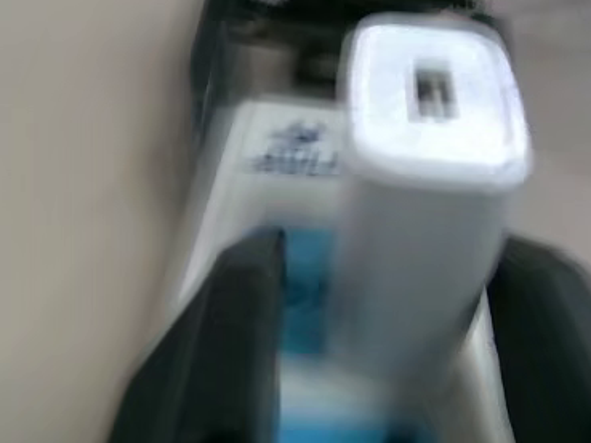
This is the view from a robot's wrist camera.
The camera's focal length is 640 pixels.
depth of the spot at pixel (x=194, y=157) = 16.5 centimeters
Euclidean distance the spot at pixel (x=391, y=149) to the spot at pixel (x=481, y=239) = 1.6 centimeters
the spot at pixel (x=481, y=239) distance from lens = 7.7 centimeters
proximity winner the spot at pixel (x=269, y=114) vs the spot at pixel (x=391, y=149) = the spot at pixel (x=391, y=149)
